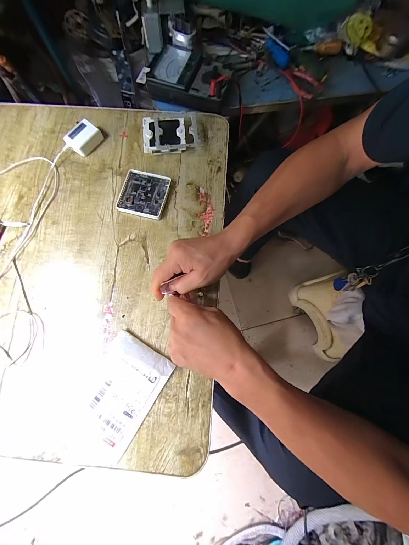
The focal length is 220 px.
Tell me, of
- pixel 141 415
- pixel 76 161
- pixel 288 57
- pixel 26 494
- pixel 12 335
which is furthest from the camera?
pixel 26 494

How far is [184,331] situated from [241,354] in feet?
0.24

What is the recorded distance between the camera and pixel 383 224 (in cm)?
43.6

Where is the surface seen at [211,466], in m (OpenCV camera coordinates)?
(0.024, 0.644, 0.723)

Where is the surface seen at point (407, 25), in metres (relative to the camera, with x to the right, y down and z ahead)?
(0.470, -0.571, 0.503)

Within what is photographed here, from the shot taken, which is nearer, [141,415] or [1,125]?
[141,415]

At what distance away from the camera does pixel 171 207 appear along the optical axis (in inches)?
16.70

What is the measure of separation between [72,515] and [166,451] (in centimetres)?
72.7

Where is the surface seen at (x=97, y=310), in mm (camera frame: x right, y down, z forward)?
(-187, 67, 380)

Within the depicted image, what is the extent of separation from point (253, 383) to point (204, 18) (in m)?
0.78

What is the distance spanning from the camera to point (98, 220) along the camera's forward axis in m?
0.42

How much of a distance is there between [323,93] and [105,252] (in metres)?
0.61

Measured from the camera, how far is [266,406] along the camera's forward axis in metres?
0.25

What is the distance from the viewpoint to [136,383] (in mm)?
346

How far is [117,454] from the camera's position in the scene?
12.93 inches

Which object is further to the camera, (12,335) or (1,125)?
(1,125)

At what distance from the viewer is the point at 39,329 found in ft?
1.23

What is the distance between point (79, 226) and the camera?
1.367 ft

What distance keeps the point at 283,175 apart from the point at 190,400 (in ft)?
1.24

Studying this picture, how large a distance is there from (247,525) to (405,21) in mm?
1428

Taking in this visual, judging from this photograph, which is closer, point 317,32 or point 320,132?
point 317,32

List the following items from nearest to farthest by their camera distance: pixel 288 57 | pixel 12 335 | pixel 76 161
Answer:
pixel 12 335 → pixel 76 161 → pixel 288 57

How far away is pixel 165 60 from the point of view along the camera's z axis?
0.47m
